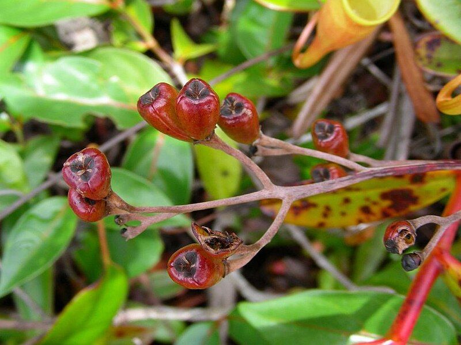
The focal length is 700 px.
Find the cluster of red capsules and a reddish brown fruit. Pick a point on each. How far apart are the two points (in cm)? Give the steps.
Cluster of red capsules: pixel (199, 113), depth ≈ 11.9 cm
Reddish brown fruit: pixel (197, 109), depth ≈ 11.8 cm
Gap in the image plane ≈ 0.1 cm
Depth gap = 11.9 - 11.8 = 0.1 cm
Straight-line distance = √(gap in the image plane² + depth gap²) = √(0.1² + 0.1²) = 0.1 cm
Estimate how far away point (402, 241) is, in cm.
12.0
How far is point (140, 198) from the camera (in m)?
0.169
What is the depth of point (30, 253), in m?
0.172
